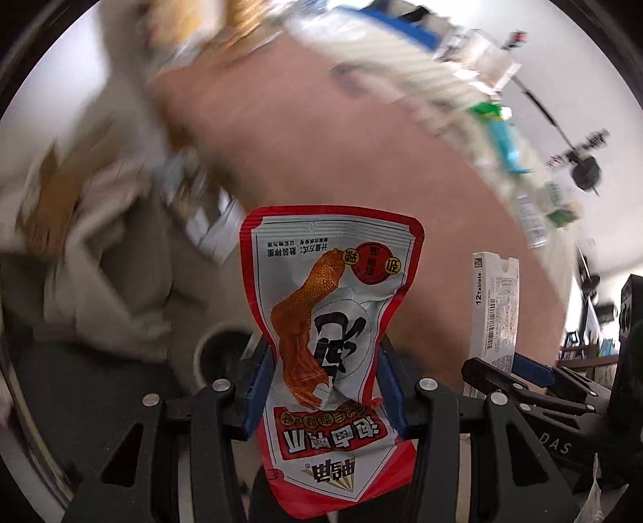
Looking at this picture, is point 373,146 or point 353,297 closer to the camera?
point 353,297

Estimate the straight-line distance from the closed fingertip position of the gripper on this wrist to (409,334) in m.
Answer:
0.219

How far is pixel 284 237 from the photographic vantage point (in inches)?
3.45

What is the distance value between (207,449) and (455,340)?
32.8 centimetres

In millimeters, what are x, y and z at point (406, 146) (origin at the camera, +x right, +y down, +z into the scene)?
(136, -201, 351)

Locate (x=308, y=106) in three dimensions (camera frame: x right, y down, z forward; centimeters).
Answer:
(-2.2, -25.9, 33.1)

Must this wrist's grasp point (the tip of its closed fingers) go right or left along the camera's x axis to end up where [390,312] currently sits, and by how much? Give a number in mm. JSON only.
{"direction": "right", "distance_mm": 29}

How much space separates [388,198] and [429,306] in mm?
148

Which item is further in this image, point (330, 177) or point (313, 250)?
point (330, 177)

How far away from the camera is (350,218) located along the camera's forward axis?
89 mm

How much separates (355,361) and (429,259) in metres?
0.239

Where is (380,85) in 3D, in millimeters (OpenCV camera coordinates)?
(119, -380, 396)

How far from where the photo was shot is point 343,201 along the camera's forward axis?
29.5cm

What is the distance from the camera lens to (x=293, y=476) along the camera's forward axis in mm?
92

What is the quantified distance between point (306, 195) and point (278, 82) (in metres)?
0.246

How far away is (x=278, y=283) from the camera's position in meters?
0.092

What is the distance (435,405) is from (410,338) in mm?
267

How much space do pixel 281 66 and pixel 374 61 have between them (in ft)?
0.795

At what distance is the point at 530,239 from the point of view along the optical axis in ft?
1.231

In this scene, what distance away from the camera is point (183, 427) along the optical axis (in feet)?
0.194

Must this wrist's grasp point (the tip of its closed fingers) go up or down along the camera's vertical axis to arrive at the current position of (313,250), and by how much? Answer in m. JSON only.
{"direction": "up", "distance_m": 0.042}

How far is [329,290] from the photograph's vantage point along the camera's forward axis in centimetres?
9.6

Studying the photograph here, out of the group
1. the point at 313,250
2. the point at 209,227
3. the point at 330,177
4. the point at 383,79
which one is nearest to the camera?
the point at 313,250

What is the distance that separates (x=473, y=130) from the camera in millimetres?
436

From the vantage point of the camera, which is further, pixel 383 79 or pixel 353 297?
pixel 383 79

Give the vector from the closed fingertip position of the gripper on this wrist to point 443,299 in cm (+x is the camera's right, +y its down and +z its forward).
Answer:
(15.6, 0.2, 16.1)

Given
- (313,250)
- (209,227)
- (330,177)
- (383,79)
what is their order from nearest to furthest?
(313,250) → (330,177) → (383,79) → (209,227)
